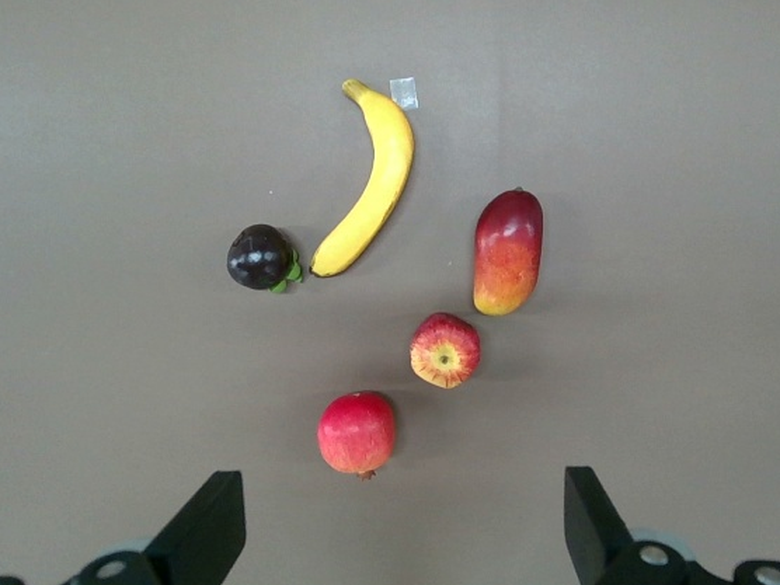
If this photo were turned upside down, which would then appear lower in it: the pomegranate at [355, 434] or the banana? The banana
When a scanner sweeps this picture from top to bottom, does it reach the banana earlier than the pomegranate? Yes
